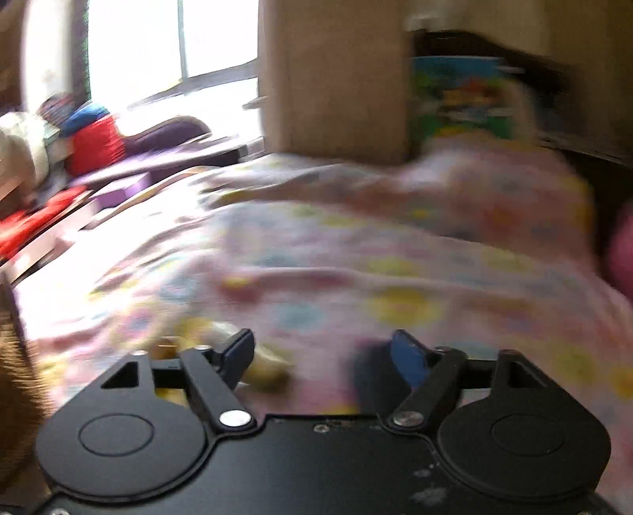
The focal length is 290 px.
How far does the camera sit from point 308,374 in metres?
0.203

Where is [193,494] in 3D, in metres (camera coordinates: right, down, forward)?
(-0.021, 0.038, 0.034)

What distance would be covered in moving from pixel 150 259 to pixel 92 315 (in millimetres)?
125

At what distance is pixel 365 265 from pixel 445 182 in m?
0.229

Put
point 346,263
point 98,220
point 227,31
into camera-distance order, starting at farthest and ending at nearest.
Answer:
1. point 227,31
2. point 98,220
3. point 346,263

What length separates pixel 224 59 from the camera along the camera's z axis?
148.3 centimetres

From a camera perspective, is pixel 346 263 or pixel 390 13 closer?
pixel 346 263

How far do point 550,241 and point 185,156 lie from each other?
1.350m

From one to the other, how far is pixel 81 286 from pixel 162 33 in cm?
204.2

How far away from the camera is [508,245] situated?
0.379m

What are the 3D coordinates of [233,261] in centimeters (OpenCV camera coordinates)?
(-10.5, -0.2, 33.1)

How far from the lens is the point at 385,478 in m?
0.041

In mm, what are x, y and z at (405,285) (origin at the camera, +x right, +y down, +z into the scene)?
(77, 21, 271)

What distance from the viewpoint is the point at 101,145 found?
1404mm

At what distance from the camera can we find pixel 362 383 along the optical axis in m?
0.190

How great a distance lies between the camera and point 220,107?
163.0 centimetres

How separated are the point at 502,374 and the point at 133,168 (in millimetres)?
1594

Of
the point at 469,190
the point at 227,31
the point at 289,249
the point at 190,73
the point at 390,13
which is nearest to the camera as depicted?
the point at 289,249

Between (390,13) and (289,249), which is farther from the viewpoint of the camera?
(390,13)

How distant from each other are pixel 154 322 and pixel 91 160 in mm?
1919

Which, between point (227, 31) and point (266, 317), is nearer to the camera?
point (266, 317)

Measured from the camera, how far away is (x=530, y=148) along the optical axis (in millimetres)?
444

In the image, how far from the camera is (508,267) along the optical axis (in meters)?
0.303
